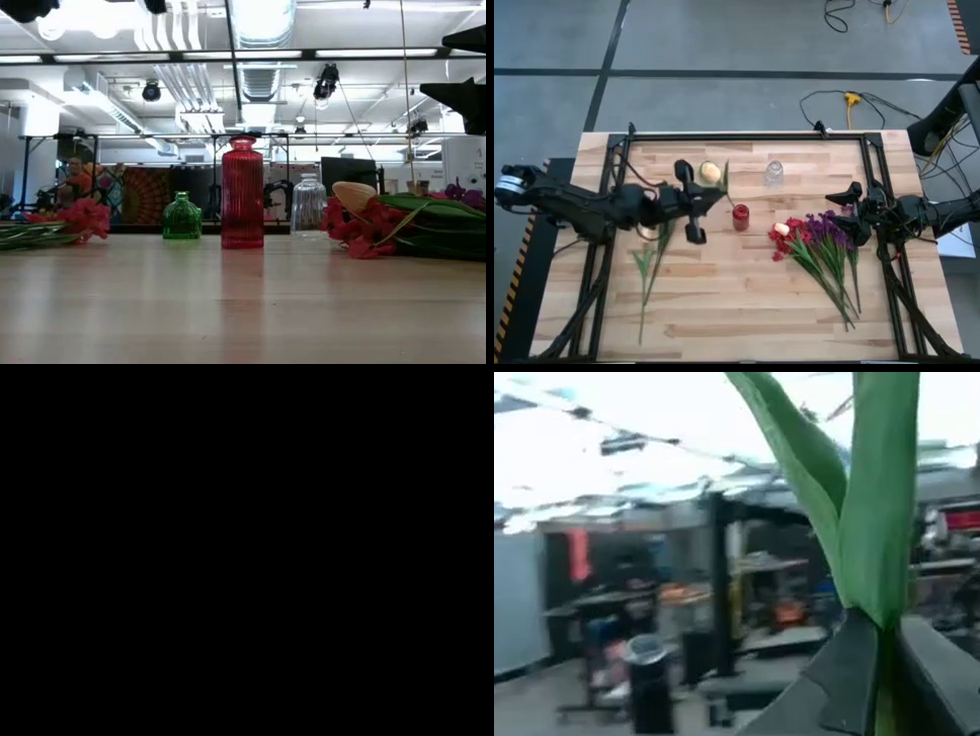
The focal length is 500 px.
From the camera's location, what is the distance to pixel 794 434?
0.368 ft

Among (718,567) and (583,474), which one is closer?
(718,567)

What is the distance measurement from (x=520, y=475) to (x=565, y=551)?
844 mm

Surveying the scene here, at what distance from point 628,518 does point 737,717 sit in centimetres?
441.7

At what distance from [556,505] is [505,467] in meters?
0.60

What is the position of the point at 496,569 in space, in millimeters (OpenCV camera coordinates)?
(-2381, 159, 5624)

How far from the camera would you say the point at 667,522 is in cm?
529.5

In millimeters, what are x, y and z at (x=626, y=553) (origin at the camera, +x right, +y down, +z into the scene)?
(-889, -9, 4404)

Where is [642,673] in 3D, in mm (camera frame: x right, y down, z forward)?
(-263, 347, 1542)

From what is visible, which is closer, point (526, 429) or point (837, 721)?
point (837, 721)

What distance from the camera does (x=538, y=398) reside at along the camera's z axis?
3.78 m

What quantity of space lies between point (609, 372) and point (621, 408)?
16.44 inches

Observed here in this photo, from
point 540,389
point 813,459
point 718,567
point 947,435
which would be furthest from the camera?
point 947,435

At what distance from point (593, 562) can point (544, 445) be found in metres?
1.68

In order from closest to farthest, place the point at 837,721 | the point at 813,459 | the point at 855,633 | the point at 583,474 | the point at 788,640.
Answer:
the point at 837,721, the point at 855,633, the point at 813,459, the point at 788,640, the point at 583,474

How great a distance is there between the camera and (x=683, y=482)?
17.180 ft

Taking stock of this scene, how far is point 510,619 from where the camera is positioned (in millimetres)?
5680

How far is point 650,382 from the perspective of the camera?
4154 millimetres

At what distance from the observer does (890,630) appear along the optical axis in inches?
3.64

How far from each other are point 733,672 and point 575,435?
464.6 cm

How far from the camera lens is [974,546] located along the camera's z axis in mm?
3817

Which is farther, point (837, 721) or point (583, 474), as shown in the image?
point (583, 474)

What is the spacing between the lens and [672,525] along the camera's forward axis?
5269 millimetres
